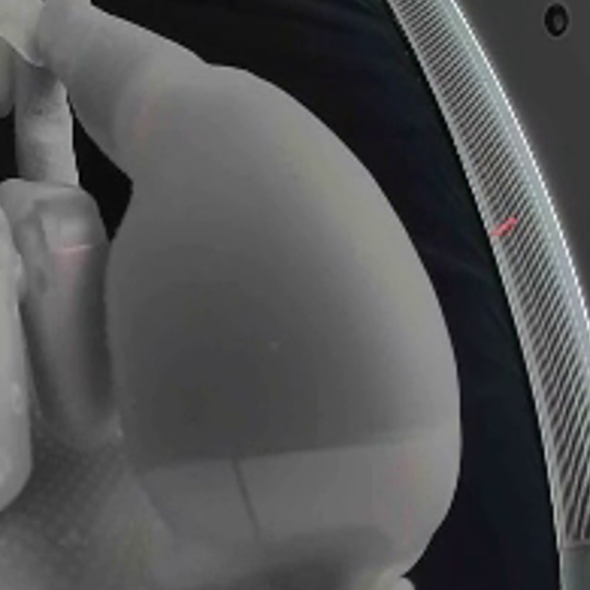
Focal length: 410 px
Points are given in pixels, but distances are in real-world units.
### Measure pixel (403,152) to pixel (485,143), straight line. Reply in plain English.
I get 0.352m.

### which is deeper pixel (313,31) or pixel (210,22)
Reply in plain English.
The more distant is pixel (313,31).

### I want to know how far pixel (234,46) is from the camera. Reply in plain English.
Somewhere near 0.925m.

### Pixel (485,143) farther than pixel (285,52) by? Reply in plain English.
Around 0.334m deeper.

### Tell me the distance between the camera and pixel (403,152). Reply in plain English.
Around 1.270m.

